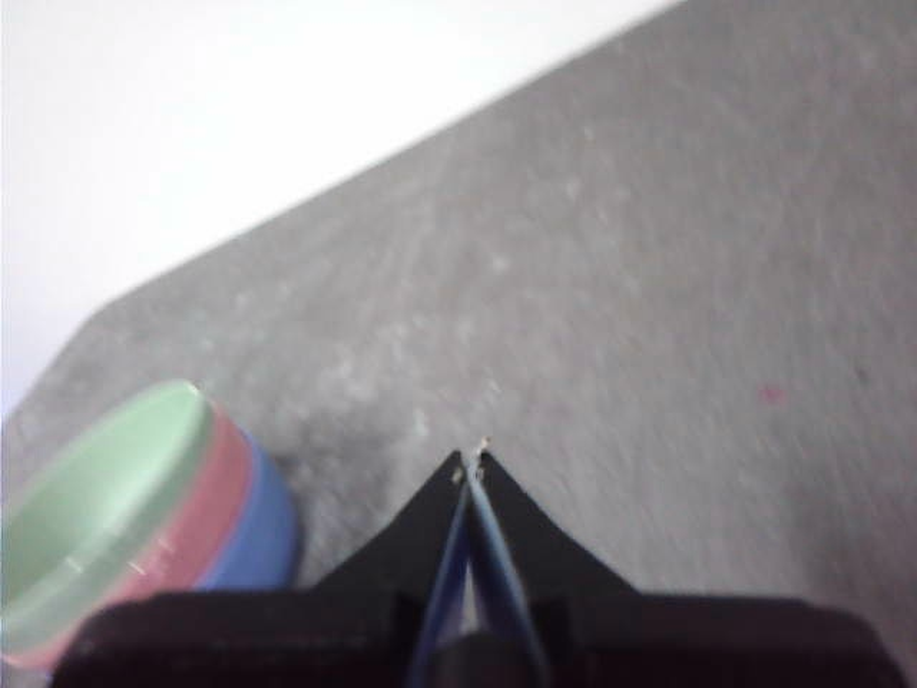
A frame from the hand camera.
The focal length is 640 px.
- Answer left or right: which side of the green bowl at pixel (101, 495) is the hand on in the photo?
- right
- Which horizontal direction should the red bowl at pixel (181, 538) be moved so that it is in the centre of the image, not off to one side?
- right
